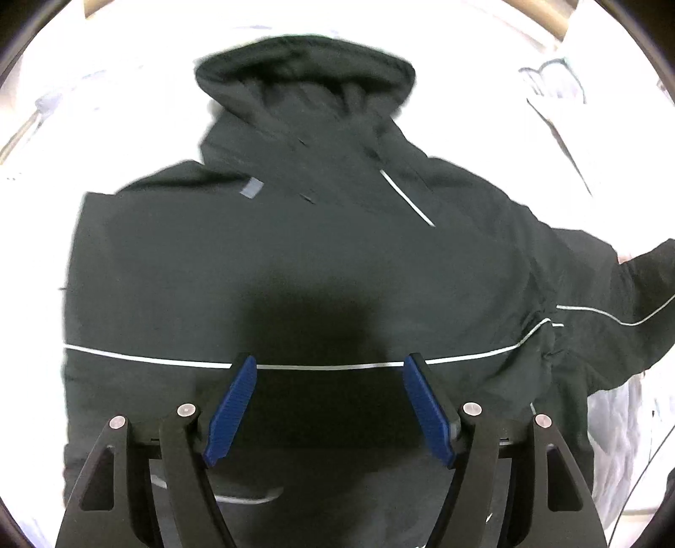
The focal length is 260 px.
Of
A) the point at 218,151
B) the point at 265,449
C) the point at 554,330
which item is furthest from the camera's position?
the point at 218,151

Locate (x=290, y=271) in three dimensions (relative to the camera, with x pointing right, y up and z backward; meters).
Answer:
(-0.029, 0.010, -0.177)

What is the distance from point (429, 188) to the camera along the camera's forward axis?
0.736ft

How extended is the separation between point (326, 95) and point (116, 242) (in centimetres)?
28.5

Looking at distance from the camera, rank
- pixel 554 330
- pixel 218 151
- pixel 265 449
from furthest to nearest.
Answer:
1. pixel 218 151
2. pixel 554 330
3. pixel 265 449

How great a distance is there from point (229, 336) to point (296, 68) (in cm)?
33.0

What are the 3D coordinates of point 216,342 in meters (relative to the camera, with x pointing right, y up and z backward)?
(-0.076, -0.037, -0.155)

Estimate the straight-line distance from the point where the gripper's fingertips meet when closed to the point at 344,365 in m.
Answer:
0.035

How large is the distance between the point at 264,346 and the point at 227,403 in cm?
8.0

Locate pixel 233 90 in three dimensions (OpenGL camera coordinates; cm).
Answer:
(-12.0, 23.5, -23.0)

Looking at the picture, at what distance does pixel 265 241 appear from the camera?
18.4 cm

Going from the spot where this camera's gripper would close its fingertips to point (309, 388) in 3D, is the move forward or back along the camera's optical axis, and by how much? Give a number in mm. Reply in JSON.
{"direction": "forward", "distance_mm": 23}

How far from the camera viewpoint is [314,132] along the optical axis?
0.753ft

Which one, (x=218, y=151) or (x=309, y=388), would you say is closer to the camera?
(x=309, y=388)

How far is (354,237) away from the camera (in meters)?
0.192

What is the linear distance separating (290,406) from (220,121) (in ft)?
0.956

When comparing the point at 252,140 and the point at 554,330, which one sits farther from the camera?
the point at 252,140

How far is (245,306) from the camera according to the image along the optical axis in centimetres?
16.4

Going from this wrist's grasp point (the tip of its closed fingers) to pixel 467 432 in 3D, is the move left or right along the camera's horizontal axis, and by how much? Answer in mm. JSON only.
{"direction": "right", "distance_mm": 43}

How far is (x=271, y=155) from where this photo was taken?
213mm

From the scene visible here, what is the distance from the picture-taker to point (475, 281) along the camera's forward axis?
18.6cm

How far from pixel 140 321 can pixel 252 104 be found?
247 mm

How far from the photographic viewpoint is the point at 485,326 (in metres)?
0.175

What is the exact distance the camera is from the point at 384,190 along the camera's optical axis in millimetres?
216

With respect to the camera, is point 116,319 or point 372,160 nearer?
point 116,319

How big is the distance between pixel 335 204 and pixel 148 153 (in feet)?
0.912

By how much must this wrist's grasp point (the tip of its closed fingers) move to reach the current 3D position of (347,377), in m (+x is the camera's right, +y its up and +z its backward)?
(0.009, -0.023, -0.028)
